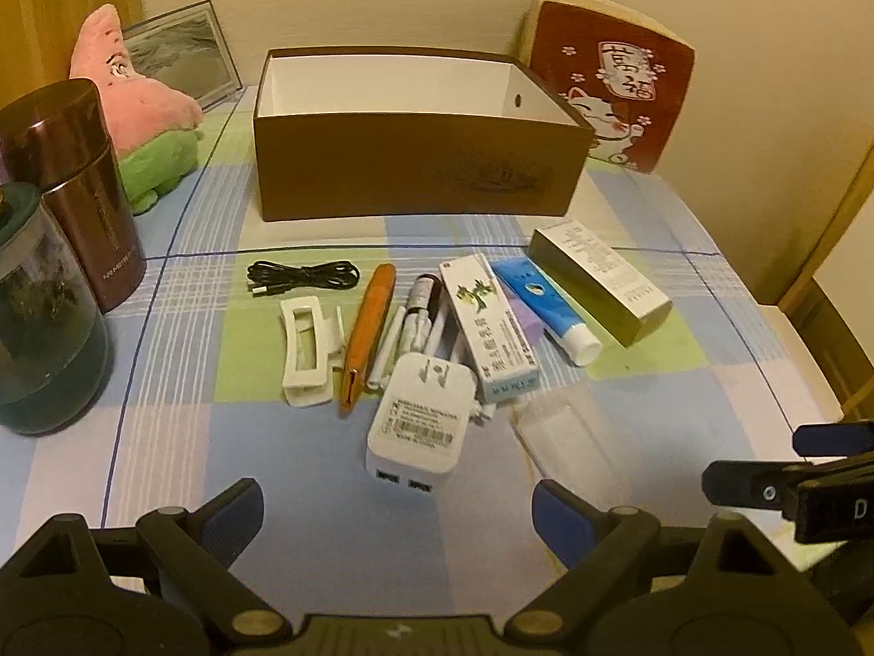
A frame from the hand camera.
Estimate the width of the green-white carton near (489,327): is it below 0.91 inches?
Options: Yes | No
No
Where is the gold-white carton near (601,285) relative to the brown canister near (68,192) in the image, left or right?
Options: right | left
right
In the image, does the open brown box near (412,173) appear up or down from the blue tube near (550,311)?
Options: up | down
up
